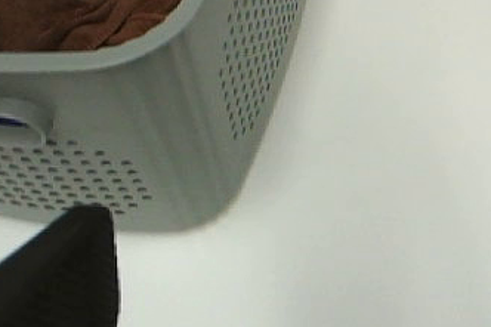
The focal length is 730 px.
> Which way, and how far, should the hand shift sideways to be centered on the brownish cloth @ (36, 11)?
The left/right displacement of the brownish cloth @ (36, 11) relative to the tool tip is 7.2 inches left.
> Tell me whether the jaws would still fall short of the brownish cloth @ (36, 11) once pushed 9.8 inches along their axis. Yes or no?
Yes.
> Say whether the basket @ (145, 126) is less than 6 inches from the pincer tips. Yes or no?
No.
